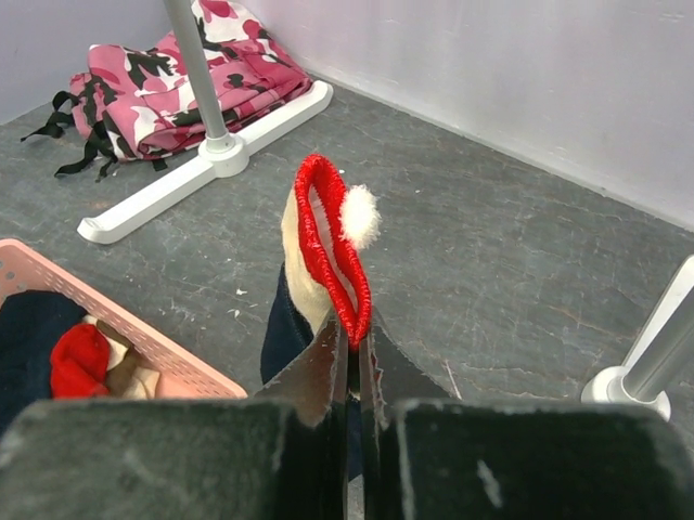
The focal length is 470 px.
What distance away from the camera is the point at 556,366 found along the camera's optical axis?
40.1cm

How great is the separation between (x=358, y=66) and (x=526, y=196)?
0.331 m

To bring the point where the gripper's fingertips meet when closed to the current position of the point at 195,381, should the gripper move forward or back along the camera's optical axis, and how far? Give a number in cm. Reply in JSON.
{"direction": "forward", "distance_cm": 21.0}

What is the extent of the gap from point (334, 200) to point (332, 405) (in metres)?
0.079

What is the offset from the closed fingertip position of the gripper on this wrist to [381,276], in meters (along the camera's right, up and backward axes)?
(0.032, 0.000, -0.323)

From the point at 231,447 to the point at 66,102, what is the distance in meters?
0.797

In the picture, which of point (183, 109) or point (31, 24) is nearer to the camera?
point (183, 109)

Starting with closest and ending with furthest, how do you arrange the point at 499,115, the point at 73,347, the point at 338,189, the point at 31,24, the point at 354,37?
the point at 338,189
the point at 73,347
the point at 499,115
the point at 354,37
the point at 31,24

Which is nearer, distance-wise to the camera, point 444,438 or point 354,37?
point 444,438

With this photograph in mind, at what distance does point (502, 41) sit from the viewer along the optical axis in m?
0.531

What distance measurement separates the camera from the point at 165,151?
606mm

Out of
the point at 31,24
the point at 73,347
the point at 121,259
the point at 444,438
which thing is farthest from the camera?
the point at 31,24

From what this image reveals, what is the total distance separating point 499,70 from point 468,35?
0.056 meters

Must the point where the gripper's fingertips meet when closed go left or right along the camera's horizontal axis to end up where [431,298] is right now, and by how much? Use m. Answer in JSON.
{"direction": "right", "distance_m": 0.079}

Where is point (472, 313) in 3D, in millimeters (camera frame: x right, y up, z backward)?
(119, -51, -440)

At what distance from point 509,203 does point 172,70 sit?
519 millimetres

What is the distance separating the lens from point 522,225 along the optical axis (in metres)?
0.506

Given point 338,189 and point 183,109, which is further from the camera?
point 183,109

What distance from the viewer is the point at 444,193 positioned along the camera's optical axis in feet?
1.784

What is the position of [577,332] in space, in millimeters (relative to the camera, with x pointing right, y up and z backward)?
(211, -66, -421)

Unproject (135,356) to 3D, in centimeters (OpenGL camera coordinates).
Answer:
(-18.0, -8.2, -40.2)

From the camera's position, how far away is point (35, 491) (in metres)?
0.030

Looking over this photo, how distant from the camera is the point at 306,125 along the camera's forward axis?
644 mm

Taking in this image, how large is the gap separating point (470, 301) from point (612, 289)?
140 millimetres

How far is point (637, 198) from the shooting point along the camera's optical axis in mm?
533

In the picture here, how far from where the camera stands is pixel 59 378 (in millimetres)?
368

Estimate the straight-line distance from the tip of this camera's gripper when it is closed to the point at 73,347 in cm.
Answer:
32.4
